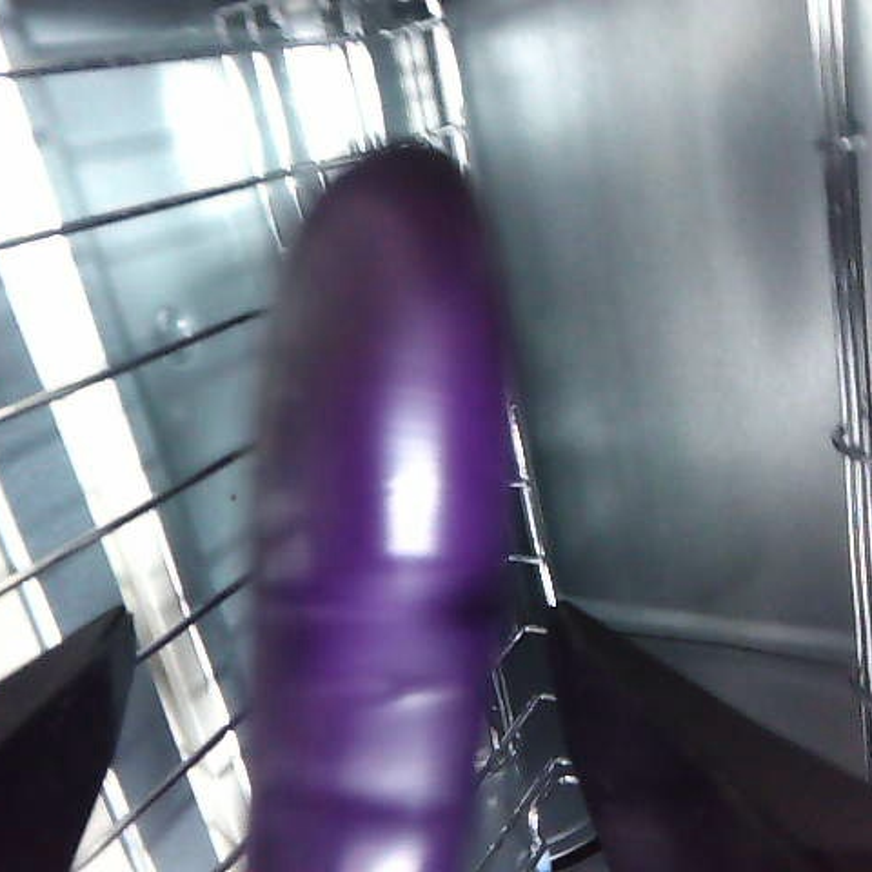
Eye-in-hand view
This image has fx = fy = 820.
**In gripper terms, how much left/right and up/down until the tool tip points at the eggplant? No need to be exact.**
1 cm right and 3 cm up.

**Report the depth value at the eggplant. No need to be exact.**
11 cm.

